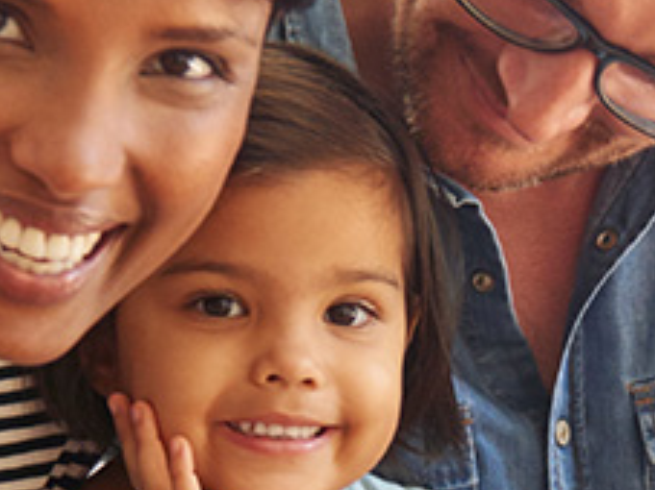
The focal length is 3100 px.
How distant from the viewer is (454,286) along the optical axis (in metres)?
0.85

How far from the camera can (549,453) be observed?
91 cm

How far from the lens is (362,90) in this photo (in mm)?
797

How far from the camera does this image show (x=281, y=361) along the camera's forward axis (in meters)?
0.77

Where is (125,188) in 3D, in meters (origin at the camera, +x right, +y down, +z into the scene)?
(-0.05, -0.01, 0.73)

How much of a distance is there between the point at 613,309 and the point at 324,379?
156 millimetres

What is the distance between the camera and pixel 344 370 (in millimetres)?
781

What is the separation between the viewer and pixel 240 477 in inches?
30.5

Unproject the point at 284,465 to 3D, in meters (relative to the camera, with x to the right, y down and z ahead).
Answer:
(-0.01, 0.05, 0.78)

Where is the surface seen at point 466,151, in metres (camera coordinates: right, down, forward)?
(0.04, -0.03, 0.84)

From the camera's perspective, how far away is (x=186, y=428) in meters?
0.77

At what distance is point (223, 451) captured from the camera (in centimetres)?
78

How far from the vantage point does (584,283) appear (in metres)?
0.89
